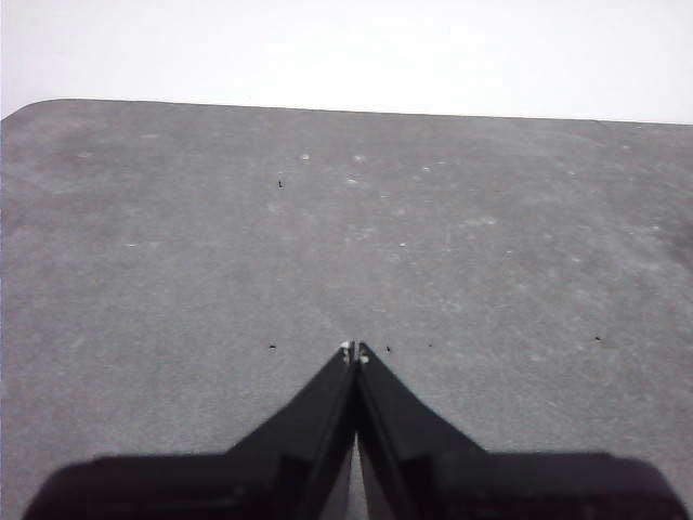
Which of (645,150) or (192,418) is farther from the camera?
(645,150)

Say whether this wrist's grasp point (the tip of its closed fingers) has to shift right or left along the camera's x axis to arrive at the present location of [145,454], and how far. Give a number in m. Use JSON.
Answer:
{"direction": "left", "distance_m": 0.103}

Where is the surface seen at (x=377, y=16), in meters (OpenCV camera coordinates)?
(0.033, -0.346, 0.701)

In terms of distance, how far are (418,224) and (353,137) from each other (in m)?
0.254

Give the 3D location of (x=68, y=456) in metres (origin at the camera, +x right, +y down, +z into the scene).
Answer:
(-0.139, 0.096, 0.241)

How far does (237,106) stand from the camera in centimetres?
74.7

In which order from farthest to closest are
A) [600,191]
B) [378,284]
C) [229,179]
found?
[600,191]
[229,179]
[378,284]

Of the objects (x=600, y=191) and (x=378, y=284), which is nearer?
(x=378, y=284)

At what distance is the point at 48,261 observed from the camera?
37.6 cm

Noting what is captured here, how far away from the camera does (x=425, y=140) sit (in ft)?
2.250

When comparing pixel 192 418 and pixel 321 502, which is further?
pixel 192 418

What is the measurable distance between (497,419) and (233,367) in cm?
15.7

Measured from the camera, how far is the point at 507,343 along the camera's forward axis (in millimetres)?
333

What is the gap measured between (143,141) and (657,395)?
580mm

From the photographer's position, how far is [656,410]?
0.956 ft

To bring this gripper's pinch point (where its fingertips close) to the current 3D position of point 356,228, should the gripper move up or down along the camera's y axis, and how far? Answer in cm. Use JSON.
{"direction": "up", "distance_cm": 5.7}

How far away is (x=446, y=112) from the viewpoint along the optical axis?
787mm

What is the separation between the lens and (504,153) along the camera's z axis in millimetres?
665

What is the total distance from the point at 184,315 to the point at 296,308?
0.075m

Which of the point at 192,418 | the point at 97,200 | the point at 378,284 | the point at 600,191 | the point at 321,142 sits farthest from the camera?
the point at 321,142

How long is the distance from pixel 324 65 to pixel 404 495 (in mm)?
736

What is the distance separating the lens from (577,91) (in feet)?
2.583

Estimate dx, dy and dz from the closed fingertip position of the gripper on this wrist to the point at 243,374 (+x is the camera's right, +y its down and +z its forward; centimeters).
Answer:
(-6.6, 4.1, 16.0)

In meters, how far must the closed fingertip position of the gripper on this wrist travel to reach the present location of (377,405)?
0.038

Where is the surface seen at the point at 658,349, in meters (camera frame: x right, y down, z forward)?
(0.209, 0.061, 0.339)

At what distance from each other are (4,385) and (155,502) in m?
0.285

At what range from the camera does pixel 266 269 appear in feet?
1.272
